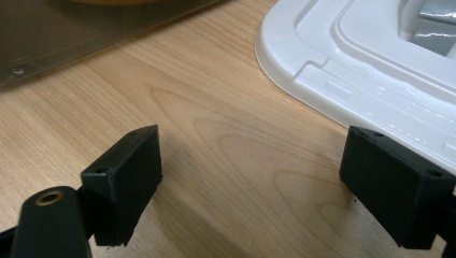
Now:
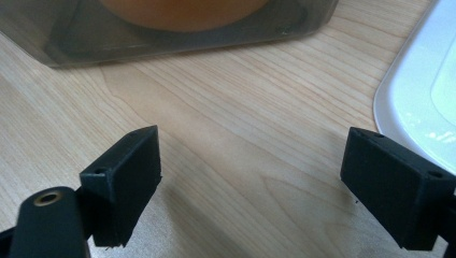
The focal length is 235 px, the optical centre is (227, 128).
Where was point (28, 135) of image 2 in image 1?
out of view
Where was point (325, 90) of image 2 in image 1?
[220, 25]
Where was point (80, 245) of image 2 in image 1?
on the gripper
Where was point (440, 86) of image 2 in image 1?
[308, 18]
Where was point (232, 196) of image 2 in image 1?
[123, 102]
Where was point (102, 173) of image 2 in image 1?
on the gripper
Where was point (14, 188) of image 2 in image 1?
out of view
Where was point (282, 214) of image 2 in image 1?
[161, 114]
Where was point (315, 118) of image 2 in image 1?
[206, 46]
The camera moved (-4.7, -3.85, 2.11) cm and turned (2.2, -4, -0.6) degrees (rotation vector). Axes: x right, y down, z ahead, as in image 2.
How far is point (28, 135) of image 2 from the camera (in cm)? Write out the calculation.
Same point in image 1: out of view, so can't triangulate
Depth ≈ 12.6 cm
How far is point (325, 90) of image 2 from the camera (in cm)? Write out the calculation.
Same point in image 1: (220, 25)
Lens distortion: small
Corrected for the turn = (220, 25) rotated by (-2.2, 4, 0.6) degrees = (237, 36)
Disparity in x = 237 - 325 = -88 px
Pixels from centre = 237 - 227 = 10 px
Depth = (focal length × move right - pixels from centre × move ahead) / disparity = (235 × (-4.7) - 10 × 2.11) / (-88) = (-1104.5 - 21.1) / (-88) = -1125.6 / (-88) = 12.8 cm
